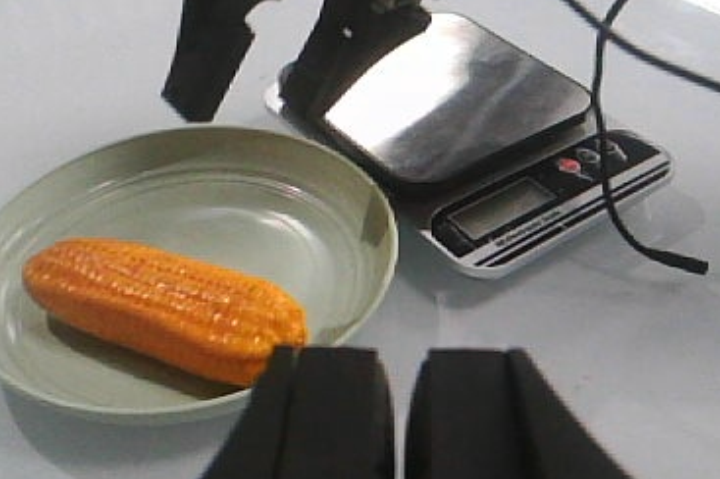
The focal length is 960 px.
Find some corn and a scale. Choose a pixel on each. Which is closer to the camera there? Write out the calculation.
Corn: pixel (165, 311), depth ≈ 39.3 cm
Scale: pixel (448, 97), depth ≈ 53.0 cm
Comparison: 39.3 < 53.0
Answer: corn
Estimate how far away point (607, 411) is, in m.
0.405
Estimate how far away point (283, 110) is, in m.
0.547
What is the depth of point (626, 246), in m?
0.488
